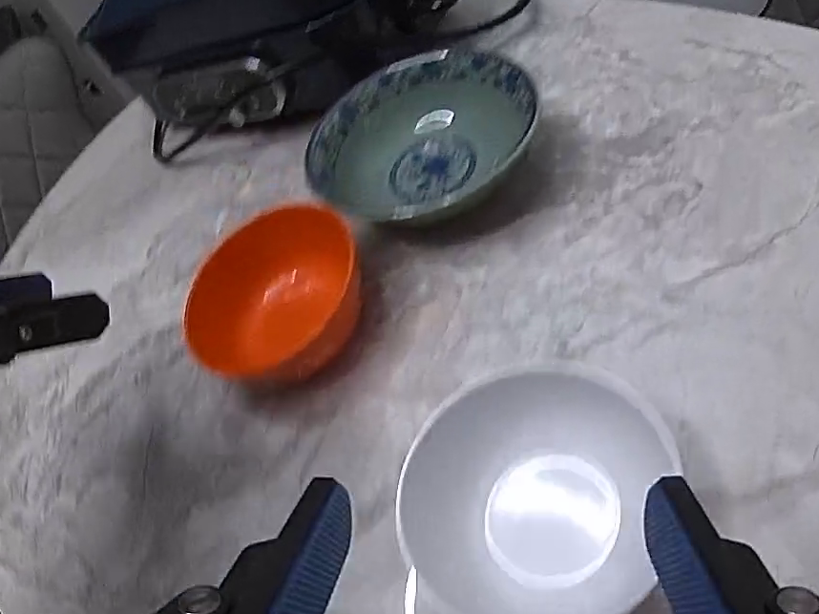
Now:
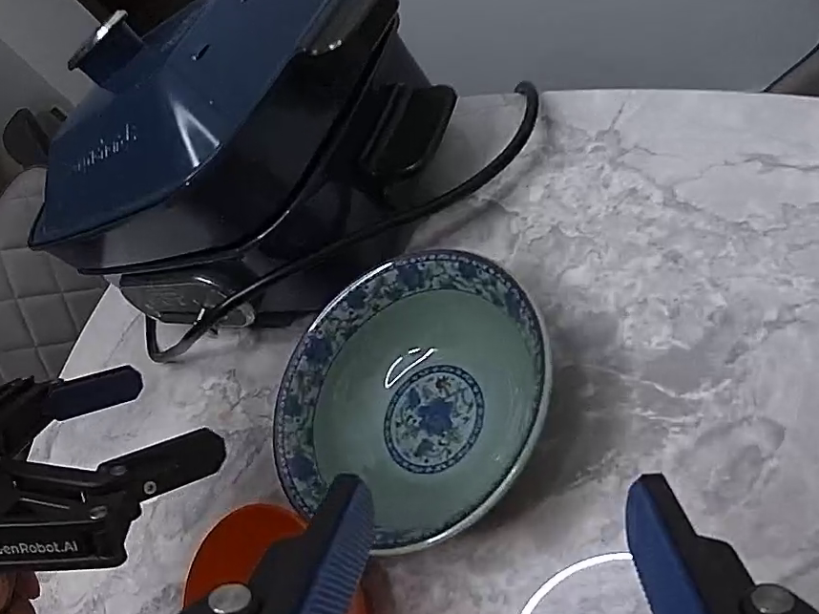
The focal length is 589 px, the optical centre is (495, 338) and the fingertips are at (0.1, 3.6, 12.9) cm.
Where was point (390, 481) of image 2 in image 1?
[393, 207]
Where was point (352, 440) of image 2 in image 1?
[364, 180]
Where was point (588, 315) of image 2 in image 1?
[559, 114]
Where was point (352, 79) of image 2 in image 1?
out of view
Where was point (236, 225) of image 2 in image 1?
[298, 11]
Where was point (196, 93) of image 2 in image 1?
out of view
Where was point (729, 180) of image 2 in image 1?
[670, 51]
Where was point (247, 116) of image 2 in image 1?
out of view
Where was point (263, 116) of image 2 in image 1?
out of view
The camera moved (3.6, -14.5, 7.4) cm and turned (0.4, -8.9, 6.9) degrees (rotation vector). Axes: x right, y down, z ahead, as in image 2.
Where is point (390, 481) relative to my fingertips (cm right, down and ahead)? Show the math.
In image 1: (393, 207)
Lens distortion: small
Corrected for the turn = (393, 207) rotated by (-0.4, 8.9, -6.9) degrees = (471, 221)
Disparity in y = 221 - 481 = -260 px
Pixels from centre = 221 - 338 = -117 px
Depth = (focal length · move down - pixels from centre · move ahead) / disparity = (589 · (-14.5) - (-117) · 7.4) / (-260) = (-8540.5 - (-865.8)) / (-260) = -7674.7 / (-260) = 29.5 cm
Right of the camera ≈ -5.4 cm
Down from the camera ≈ 7.4 cm
From the fingertips = (right, down, depth) - fingertips = (-5.4, 7.4, 29.5) - (0.1, 3.6, 12.9) = (-5.5, 3.8, 16.6) cm
Would the fingertips close on that exact spot? no
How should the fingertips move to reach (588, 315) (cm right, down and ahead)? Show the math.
In image 1: (559, 114)
Lens distortion: too large to triangulate
Estimated depth ≈ 29.5 cm
Right of the camera = (x - centre x) · depth / focal length = (588 - 495) · 29.5 / 589 = 4.7 cm
Down from the camera = (y - centre y) · depth / focal length = (315 - 338) · 29.5 / 589 = -1.2 cm
From the fingertips = (right, down, depth) - fingertips = (4.7, -1.2, 29.5) - (0.1, 3.6, 12.9) = (4.6, -4.8, 16.6) cm
Would the fingertips close on that exact spot? no
